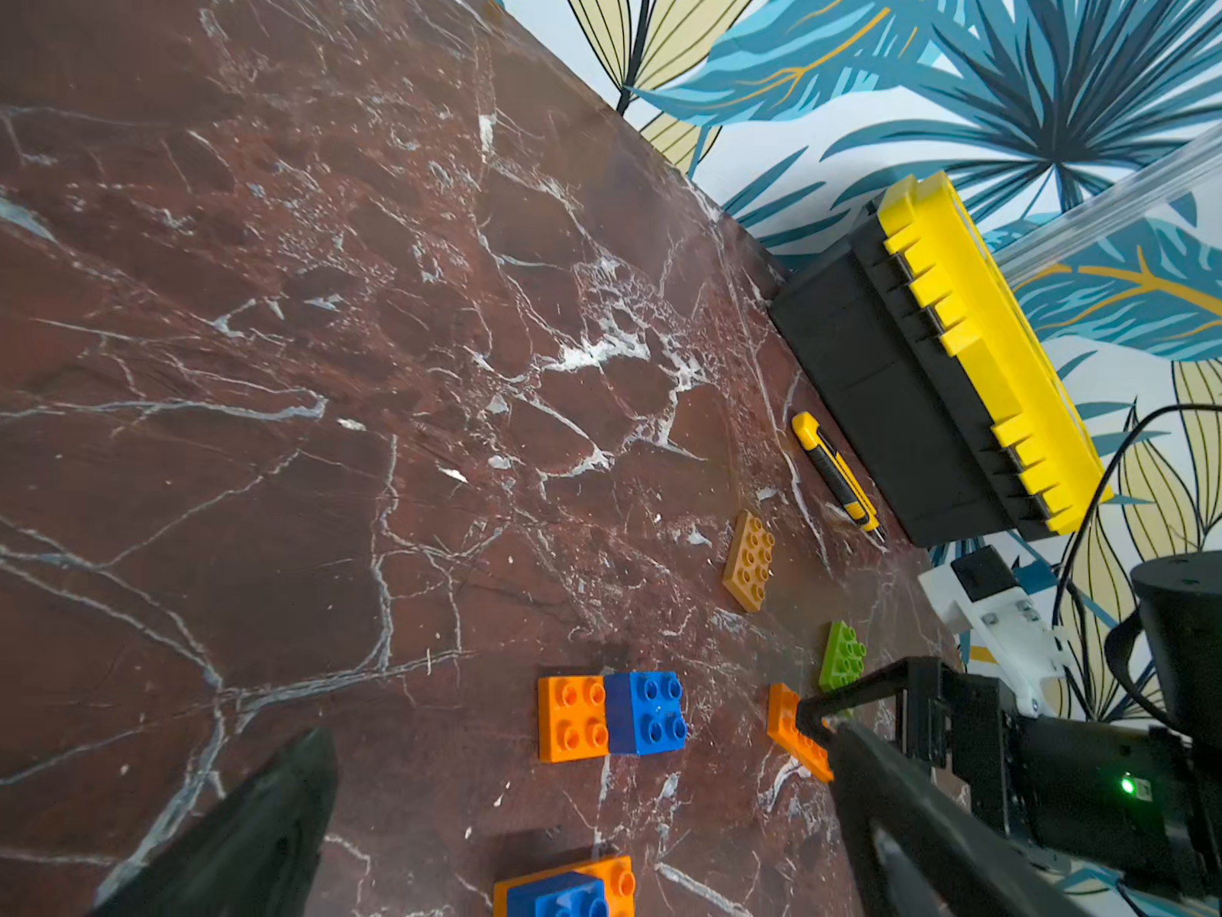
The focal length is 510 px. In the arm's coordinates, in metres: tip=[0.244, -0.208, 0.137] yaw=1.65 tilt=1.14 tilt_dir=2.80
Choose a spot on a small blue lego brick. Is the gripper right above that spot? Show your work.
Small blue lego brick: pixel (641, 704)
Spot straight below the gripper: (338, 753)
Error right in the picture ≈ 0.119 m
Error up in the picture ≈ 0.018 m
Picture right, in the arm's axes = (cos(yaw), sin(yaw)) = (cos(1.65), sin(1.65)) = (-0.079, 0.997)
Picture up, in the arm's axes = (-sin(yaw), cos(yaw)) = (-0.997, -0.079)
Move = error right · picture right + error up · picture up = 0.119 · (-0.079, 0.997) + 0.018 · (-0.997, -0.079) = (-0.027, 0.117) m
Goal = tip + move = (0.244, -0.208) + (-0.027, 0.117) = (0.217, -0.091) m
Length of the move = √((-0.027)² + 0.117²) = 0.120 m
Lined up (within 0.02 m)? 0.120 ≥ 0.02, so no
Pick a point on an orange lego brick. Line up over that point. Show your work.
Orange lego brick: pixel (570, 698)
Spot straight below the gripper: (338, 753)
Error right in the picture ≈ 0.092 m
Error up in the picture ≈ 0.020 m
Picture right, in the arm's axes = (cos(yaw), sin(yaw)) = (cos(1.65), sin(1.65)) = (-0.079, 0.997)
Picture up, in the arm's axes = (-sin(yaw), cos(yaw)) = (-0.997, -0.079)
Move = error right · picture right + error up · picture up = 0.092 · (-0.079, 0.997) + 0.020 · (-0.997, -0.079) = (-0.027, 0.090) m
Goal = tip + move = (0.244, -0.208) + (-0.027, 0.090) = (0.217, -0.118) m
Length of the move = √((-0.027)² + 0.090²) = 0.094 m
Already lined up (within 0.02 m)? 0.094 ≥ 0.02, so no
